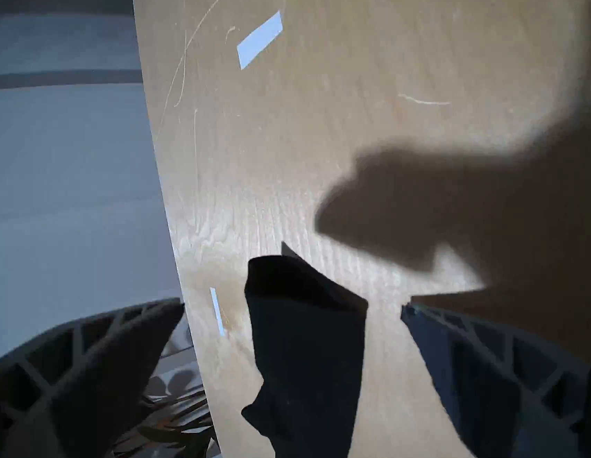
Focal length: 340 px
Input: What's the distance from my viewpoint to point [514, 191] in meters?
Output: 0.09 meters
Input: Does point [142, 99] fall at a range of less than 0.7 meters from the camera?
Output: no
Input: Say whether point [136, 168] is located less than 2 meters from the camera that shot this.
Output: yes
Input: Is point [496, 245] less than 0.15 meters out from the lens?
Output: yes
Input: Compute the norm of the vector from point [230, 452] to point [54, 36]. Use meters.
Output: 1.90 meters
Input: From the camera's viewpoint, is point [421, 164] closer in than point [54, 36]?
Output: yes
Input: How far does point [230, 452] lie from the point of view of this shot in meters?
Output: 0.36 meters
Input: Tell me the distance between point [421, 164] and point [496, 245]. Use meters.
Output: 0.03 meters
